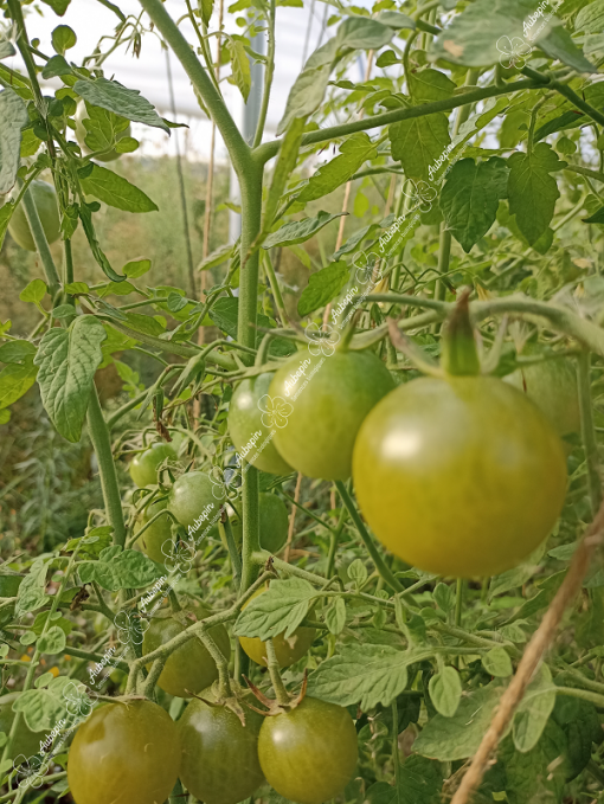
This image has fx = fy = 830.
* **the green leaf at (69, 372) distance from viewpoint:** 33.9cm
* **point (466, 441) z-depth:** 21.7cm
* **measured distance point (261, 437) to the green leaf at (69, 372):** 9.5cm
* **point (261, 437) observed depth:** 29.5cm
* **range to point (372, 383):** 25.0cm
